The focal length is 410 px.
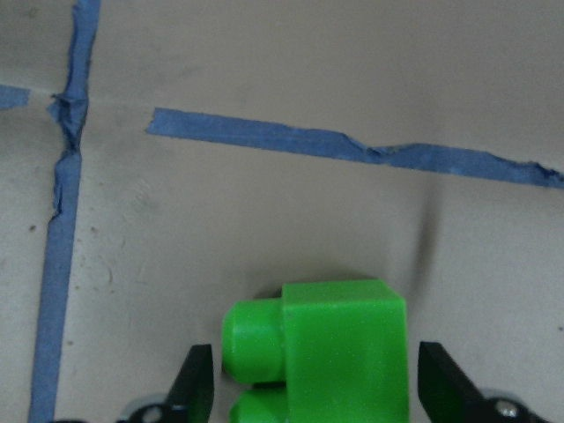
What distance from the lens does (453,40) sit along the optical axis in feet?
0.501

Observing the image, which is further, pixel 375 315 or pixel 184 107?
pixel 184 107

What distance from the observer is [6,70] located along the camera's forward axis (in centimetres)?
15.2

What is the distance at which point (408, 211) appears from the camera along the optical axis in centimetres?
15.5

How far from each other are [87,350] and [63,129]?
3.32 inches

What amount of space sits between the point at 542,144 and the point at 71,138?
177 millimetres

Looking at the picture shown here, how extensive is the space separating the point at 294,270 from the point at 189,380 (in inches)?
2.13

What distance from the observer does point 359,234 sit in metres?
0.155

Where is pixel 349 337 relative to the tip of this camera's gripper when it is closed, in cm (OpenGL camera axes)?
(0.8, 2.0, 3.7)

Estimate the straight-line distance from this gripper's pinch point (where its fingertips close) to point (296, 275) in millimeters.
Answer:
34

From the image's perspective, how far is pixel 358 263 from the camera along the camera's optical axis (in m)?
0.156

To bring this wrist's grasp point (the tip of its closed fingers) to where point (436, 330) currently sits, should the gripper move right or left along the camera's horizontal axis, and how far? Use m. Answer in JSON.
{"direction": "right", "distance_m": 0.047}

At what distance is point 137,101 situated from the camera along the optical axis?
0.153 metres

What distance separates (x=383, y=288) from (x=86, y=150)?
119 mm

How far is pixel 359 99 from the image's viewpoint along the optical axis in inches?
6.04

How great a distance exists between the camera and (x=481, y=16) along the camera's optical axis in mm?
152

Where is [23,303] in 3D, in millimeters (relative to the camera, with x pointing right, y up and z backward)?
(-100, -35, -156)

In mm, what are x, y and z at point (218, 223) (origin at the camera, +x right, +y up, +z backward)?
(-25, -4, -155)

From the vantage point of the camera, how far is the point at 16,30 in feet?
0.496

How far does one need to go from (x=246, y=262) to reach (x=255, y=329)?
0.033 meters

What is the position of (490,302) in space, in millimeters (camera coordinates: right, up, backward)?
(79, -35, -157)

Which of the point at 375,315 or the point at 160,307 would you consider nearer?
the point at 375,315

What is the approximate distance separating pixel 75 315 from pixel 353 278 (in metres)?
0.107
